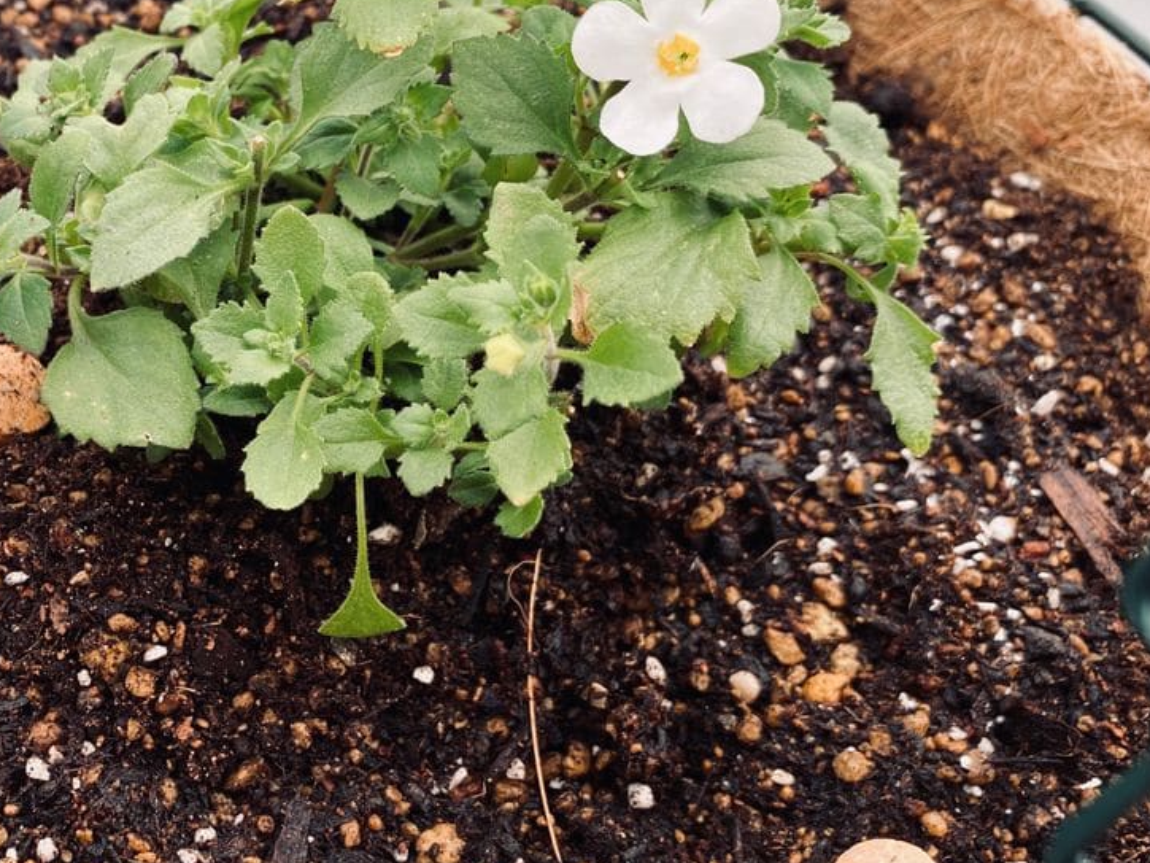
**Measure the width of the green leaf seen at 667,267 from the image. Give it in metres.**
Somewhere near 0.019 metres.

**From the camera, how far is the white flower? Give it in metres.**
The camera is 0.256 metres from the white flower.

